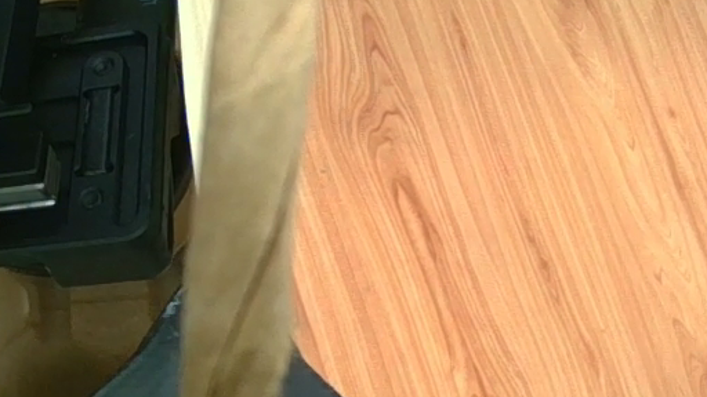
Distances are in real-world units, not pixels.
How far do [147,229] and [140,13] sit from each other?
5.5 centimetres

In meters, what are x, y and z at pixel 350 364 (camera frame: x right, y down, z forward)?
(-0.003, 0.088, 0.475)

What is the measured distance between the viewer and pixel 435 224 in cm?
52.9

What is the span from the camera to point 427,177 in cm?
53.5

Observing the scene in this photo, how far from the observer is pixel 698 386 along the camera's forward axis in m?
0.609

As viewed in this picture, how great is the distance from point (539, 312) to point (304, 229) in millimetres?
162

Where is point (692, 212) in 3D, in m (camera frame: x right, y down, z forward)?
(0.228, 0.010, 0.649)

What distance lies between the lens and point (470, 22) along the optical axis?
0.584 metres

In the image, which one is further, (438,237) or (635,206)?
(635,206)

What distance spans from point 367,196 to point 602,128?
7.84 inches

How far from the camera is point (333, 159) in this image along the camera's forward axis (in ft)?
1.650

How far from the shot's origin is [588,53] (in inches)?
25.00

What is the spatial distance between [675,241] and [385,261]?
0.234m

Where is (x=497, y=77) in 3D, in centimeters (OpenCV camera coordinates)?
(8.9, -7.7, 58.5)

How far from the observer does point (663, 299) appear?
0.612m

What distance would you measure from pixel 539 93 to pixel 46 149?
49.1 centimetres

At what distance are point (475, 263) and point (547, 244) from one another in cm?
5.9

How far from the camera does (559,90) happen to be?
611 millimetres

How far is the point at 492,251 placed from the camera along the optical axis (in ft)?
1.792
